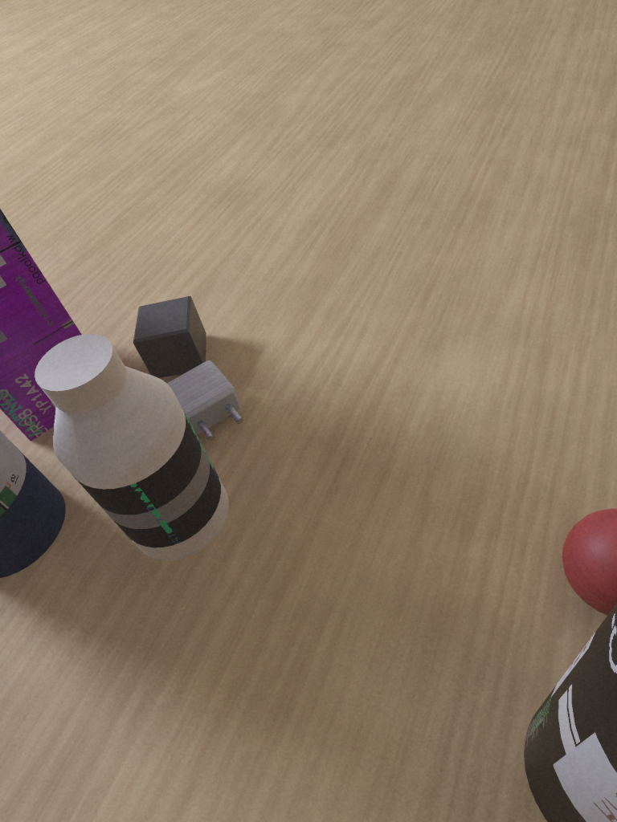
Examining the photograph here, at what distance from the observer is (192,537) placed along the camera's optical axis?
26.3 cm

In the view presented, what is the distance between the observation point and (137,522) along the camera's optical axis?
241mm

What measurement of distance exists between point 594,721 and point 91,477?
0.597ft

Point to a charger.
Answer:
(206, 397)

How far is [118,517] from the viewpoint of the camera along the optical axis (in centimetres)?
24.1

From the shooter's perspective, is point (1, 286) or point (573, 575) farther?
point (1, 286)

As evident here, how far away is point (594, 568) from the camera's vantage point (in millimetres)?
202

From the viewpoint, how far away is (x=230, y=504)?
0.29m

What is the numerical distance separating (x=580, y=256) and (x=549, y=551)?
0.23 meters

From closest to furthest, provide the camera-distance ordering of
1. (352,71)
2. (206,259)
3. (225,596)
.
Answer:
(225,596) < (206,259) < (352,71)

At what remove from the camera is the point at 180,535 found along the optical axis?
257 millimetres

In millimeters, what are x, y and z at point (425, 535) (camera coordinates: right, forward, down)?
(56, 258, 60)

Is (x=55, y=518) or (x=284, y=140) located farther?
(x=284, y=140)

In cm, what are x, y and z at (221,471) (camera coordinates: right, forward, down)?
(-4.9, 30.3, 3.4)

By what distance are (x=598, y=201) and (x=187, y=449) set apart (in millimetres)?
367

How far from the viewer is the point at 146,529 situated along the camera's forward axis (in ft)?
0.81

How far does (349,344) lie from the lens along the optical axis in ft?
1.15

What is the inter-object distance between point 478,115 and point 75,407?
50.8cm
